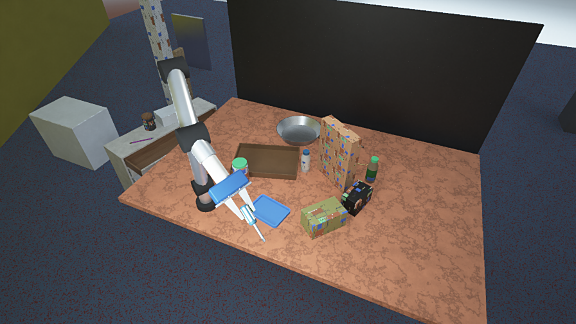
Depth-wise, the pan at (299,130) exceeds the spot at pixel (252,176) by 1 foot.
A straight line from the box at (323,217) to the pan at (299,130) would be 2 feet long.
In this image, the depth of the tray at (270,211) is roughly 4 feet.
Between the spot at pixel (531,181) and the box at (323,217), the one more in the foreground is the box at (323,217).
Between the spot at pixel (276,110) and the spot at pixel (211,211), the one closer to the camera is the spot at pixel (211,211).
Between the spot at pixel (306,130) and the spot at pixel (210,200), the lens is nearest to the spot at pixel (210,200).
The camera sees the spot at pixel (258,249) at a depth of 4 feet.
